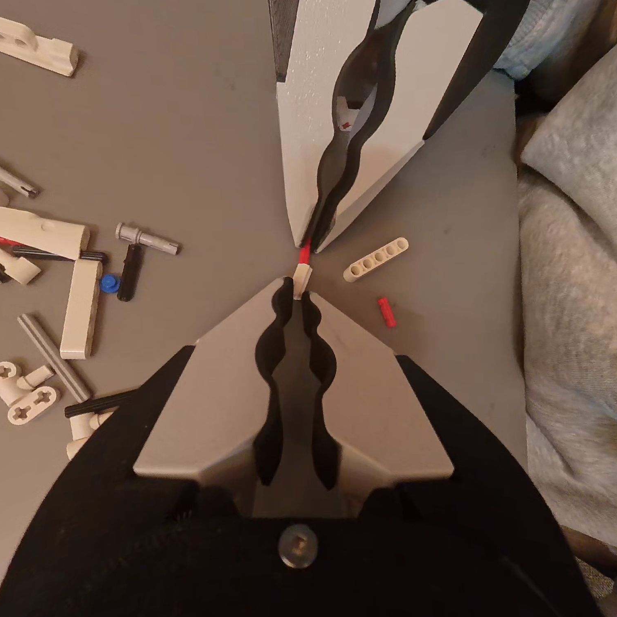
In camera coordinates, the spot at pixel (x=445, y=427) has a depth of 7.3 centimetres.
Comparing the spot at pixel (x=331, y=110) and the spot at pixel (x=100, y=146), the smaller distance from the camera belongs to the spot at pixel (x=331, y=110).
Of the pair the spot at pixel (x=470, y=222) and the spot at pixel (x=373, y=569), the one farther out is the spot at pixel (x=470, y=222).
Between the spot at pixel (x=589, y=63) and the spot at pixel (x=608, y=383), the one that comes first in depth is the spot at pixel (x=608, y=383).
